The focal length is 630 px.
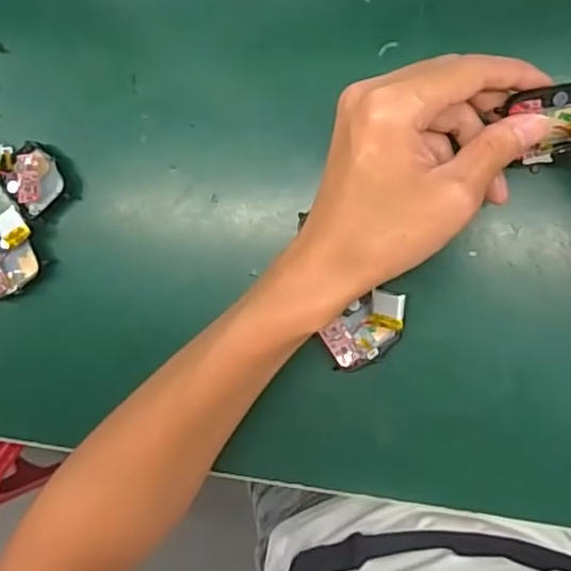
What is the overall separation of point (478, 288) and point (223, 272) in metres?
0.15

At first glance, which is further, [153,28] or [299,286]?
[153,28]

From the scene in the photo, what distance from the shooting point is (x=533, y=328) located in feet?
1.17

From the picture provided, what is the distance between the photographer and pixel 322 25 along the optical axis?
0.37 meters

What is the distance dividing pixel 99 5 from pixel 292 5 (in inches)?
5.06

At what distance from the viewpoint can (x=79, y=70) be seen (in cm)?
39.7

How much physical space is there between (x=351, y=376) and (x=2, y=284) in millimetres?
223

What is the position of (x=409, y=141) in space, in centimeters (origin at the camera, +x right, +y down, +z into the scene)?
(5.4, -6.3, 26.5)

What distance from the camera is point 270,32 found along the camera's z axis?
374mm

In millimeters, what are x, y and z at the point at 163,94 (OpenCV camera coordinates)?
(-78, -121, 387)

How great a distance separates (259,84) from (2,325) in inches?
8.78

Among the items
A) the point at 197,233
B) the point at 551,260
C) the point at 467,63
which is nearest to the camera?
the point at 467,63

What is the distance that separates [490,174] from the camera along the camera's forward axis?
0.919 ft

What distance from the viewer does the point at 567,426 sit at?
0.36 metres

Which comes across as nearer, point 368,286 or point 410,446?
point 368,286

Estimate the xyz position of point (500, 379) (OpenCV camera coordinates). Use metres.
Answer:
(0.120, 0.051, 0.361)

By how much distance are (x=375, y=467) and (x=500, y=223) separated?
15.6 centimetres

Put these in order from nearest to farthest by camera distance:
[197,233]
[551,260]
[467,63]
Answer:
[467,63] < [551,260] < [197,233]

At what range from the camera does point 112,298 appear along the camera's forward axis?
40.9 centimetres

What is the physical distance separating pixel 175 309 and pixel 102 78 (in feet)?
0.51

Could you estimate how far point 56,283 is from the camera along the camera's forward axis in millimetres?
413

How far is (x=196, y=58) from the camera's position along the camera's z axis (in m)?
0.38

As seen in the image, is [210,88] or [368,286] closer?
[368,286]
